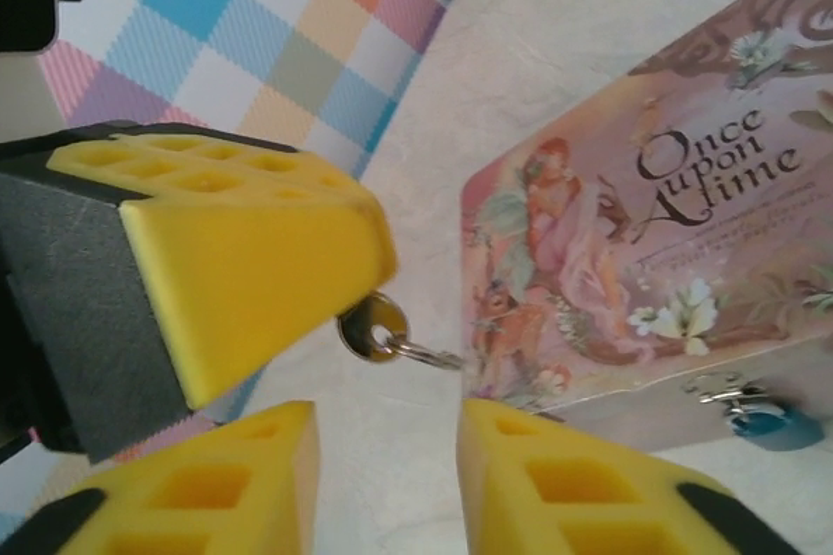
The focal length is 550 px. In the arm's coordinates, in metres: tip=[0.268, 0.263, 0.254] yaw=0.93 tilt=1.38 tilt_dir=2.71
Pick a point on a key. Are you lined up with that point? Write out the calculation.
Key: at (373, 335)
Going straight down, the gripper lands: below the picture
Gap right in the picture ≈ 0.002 m
Gap up in the picture ≈ 0.016 m
Picture right, in the arm's axes = (cos(yaw), sin(yaw)) = (cos(0.93), sin(0.93)) = (0.598, 0.802)
Picture up, in the arm's axes = (-sin(yaw), cos(yaw)) = (-0.802, 0.598)
Move = gap right * picture right + gap up * picture up = 0.002 * (0.598, 0.802) + 0.016 * (-0.802, 0.598) = (-0.012, 0.011) m
Goal = tip + move = (0.268, 0.263) + (-0.012, 0.011) = (0.256, 0.274) m
Length of the move = sqrt((-0.012)^2 + 0.011^2) = 0.016 m
Lined up (within 0.02 m)? 0.016 < 0.02, so yes
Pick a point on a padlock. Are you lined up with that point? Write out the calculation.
Padlock: at (767, 428)
Going straight down, the gripper lands: below the picture
Gap right in the picture ≈ 0.010 m
Gap up in the picture ≈ 0.061 m
Picture right, in the arm's axes = (cos(yaw), sin(yaw)) = (cos(0.93), sin(0.93)) = (0.598, 0.802)
Picture up, in the arm's axes = (-sin(yaw), cos(yaw)) = (-0.802, 0.598)
Move = gap right * picture right + gap up * picture up = 0.010 * (0.598, 0.802) + 0.061 * (-0.802, 0.598) = (-0.043, 0.044) m
Goal = tip + move = (0.268, 0.263) + (-0.043, 0.044) = (0.225, 0.307) m
Length of the move = sqrt((-0.043)^2 + 0.044^2) = 0.062 m
Lined up (within 0.02 m)? 0.062 >= 0.02, so no
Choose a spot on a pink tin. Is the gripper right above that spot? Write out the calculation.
Pink tin: at (665, 247)
Going straight down, the gripper lands: below the picture
Gap right in the picture ≈ 0.019 m
Gap up in the picture ≈ 0.127 m
Picture right, in the arm's axes = (cos(yaw), sin(yaw)) = (cos(0.93), sin(0.93)) = (0.598, 0.802)
Picture up, in the arm's axes = (-sin(yaw), cos(yaw)) = (-0.802, 0.598)
Move = gap right * picture right + gap up * picture up = 0.019 * (0.598, 0.802) + 0.127 * (-0.802, 0.598) = (-0.090, 0.091) m
Goal = tip + move = (0.268, 0.263) + (-0.090, 0.091) = (0.178, 0.354) m
Length of the move = sqrt((-0.090)^2 + 0.091^2) = 0.128 m
Lined up (within 0.02 m)? 0.128 >= 0.02, so no
